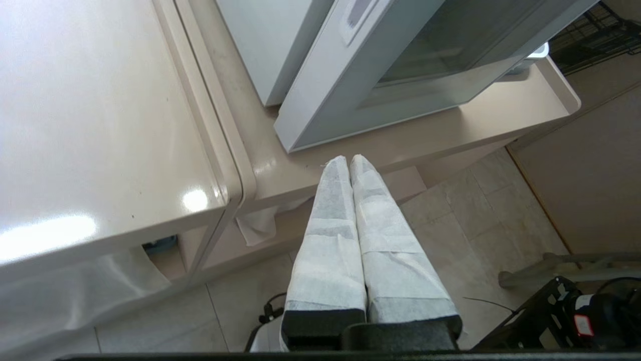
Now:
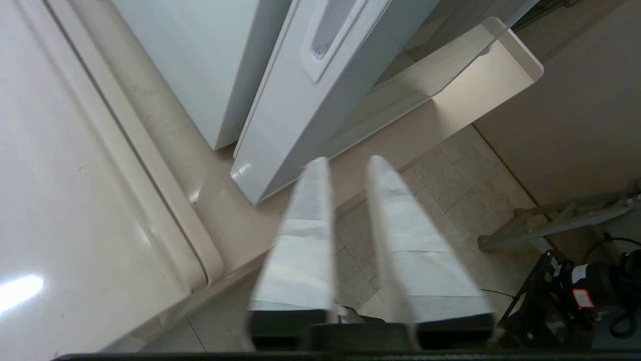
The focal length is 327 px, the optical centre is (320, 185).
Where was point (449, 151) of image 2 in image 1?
[485, 181]
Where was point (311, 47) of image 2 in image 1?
[347, 19]
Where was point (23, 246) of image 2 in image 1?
[123, 142]
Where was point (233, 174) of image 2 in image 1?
[275, 126]
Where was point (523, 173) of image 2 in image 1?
[559, 217]
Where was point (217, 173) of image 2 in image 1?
[263, 126]
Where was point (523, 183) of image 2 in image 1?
[558, 228]
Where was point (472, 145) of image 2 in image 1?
[510, 181]
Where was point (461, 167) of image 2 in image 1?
[494, 200]
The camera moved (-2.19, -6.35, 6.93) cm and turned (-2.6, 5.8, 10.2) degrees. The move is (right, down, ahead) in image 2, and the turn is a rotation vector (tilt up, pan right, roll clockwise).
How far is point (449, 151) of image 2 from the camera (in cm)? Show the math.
In image 1: (485, 181)
Lens distortion: small
Corrected for the turn = (485, 181) rotated by (2.6, -5.8, -10.2) degrees = (442, 142)
Parallax in y = 142 - 151 = -9 px, too small to triangulate
Depth by eye ≈ 200.8 cm
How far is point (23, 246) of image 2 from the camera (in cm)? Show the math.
In image 1: (123, 142)
Lens distortion: small
Corrected for the turn = (123, 142) rotated by (2.6, -5.8, -10.2) degrees = (67, 165)
Parallax in y = 165 - 246 = -81 px
Pixels from centre = 165 - 185 = -20 px
Depth = (focal length * move down - pixels from centre * move ahead) / parallax = (327 * (-6.35) - (-20) * 6.93) / (-81) = (-2076.45 - (-138.6)) / (-81) = -1937.85 / (-81) = 23.9 cm
